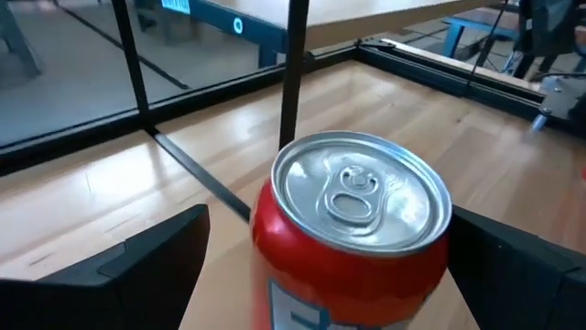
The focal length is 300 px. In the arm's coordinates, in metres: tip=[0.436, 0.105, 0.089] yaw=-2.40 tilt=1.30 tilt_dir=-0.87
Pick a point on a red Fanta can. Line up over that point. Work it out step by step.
Red Fanta can: at (352, 230)
Spot straight below the gripper: (323, 218)
Gap right in the image: about 0.003 m
Gap up in the image: about -0.025 m
Image right, in the arm's axes = (cos(yaw), sin(yaw)) = (cos(-2.40), sin(-2.40)) = (-0.737, -0.675)
Image up, in the arm's axes = (-sin(yaw), cos(yaw)) = (0.675, -0.737)
Move = gap right * image right + gap up * image up = 0.003 * (-0.737, -0.675) + (-0.025) * (0.675, -0.737) = (-0.019, 0.016) m
Target = tip + move = (0.436, 0.105) + (-0.019, 0.016) = (0.417, 0.121) m
Length of the move = sqrt((-0.019)^2 + 0.016^2) = 0.025 m
Lined up before the move (within 0.02 m)? 0.025 >= 0.02, so no
